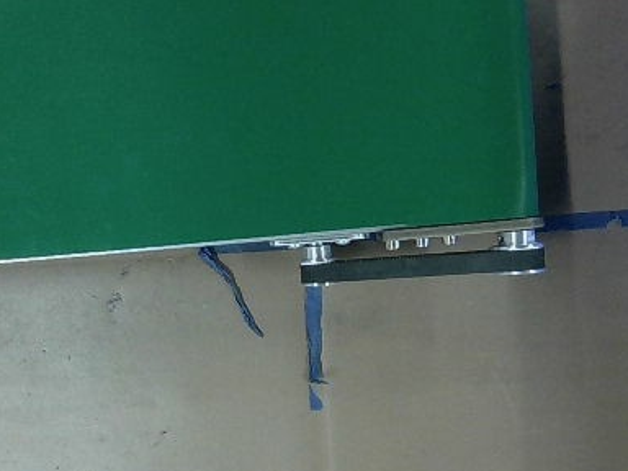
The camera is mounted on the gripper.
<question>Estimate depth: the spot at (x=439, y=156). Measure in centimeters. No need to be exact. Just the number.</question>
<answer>38</answer>
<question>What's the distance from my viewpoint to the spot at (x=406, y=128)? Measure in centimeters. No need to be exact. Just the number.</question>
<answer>38</answer>
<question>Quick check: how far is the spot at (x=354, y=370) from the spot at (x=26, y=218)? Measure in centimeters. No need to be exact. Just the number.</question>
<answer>20</answer>
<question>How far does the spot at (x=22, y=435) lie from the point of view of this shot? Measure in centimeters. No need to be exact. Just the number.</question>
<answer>45</answer>
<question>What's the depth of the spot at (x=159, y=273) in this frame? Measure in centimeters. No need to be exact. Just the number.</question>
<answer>45</answer>
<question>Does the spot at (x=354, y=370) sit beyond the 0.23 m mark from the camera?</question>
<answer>Yes.</answer>
